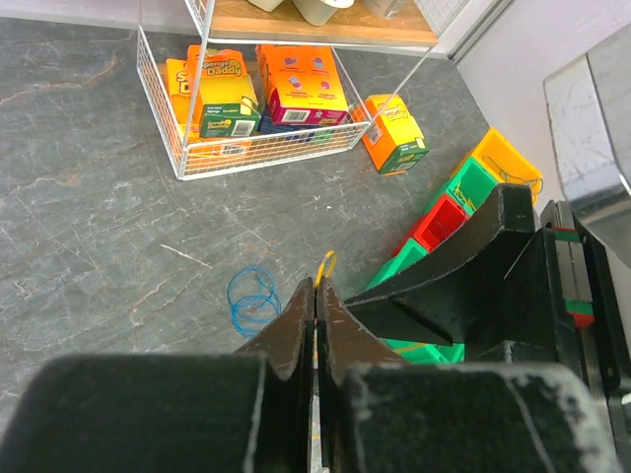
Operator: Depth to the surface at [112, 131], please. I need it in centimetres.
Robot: 51.9
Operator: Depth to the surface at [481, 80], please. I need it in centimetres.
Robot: 94.2
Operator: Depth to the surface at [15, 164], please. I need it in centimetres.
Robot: 45.3
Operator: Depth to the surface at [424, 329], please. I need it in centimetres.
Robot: 18.7
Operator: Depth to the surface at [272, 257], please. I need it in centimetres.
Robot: 53.7
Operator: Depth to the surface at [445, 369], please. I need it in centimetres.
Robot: 3.3
